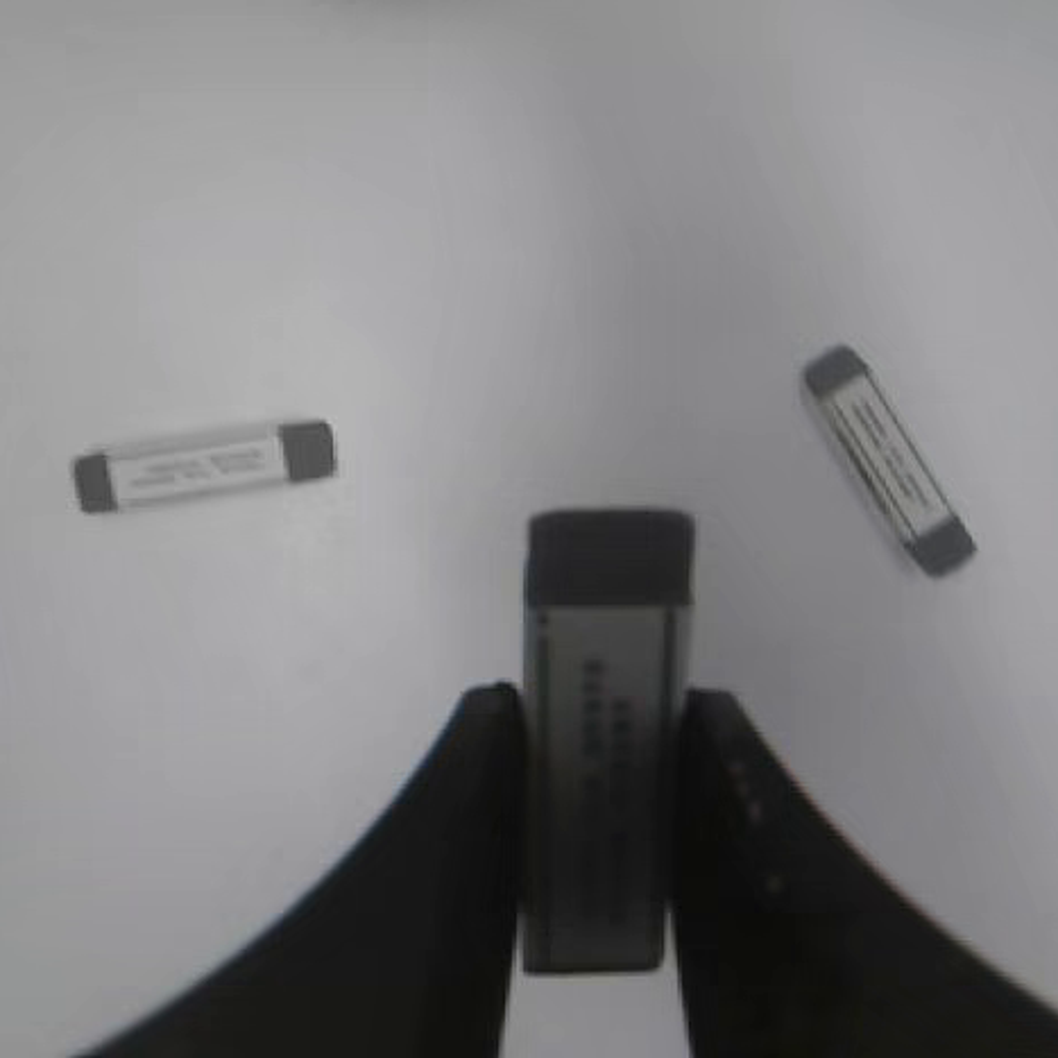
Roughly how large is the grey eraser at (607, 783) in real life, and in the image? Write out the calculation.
True size ~ 5.1 cm
Edges: (606, 973), (609, 511)
Size in the image = sqrt((609 - 606)**2 + (973 - 511)**2) = 462 px
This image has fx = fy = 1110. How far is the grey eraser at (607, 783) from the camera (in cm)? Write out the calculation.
Distance from the camera = focal length * true size / size in the image = 1110 * 5.1 / 462 = 12.3 cm
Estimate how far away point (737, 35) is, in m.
0.301
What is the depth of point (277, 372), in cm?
30.0
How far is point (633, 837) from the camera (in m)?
0.116
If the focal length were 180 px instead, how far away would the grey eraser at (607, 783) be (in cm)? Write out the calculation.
Distance from the camera = focal length * true size / size in the image = 180 * 5.1 / 462 = 2.0 cm
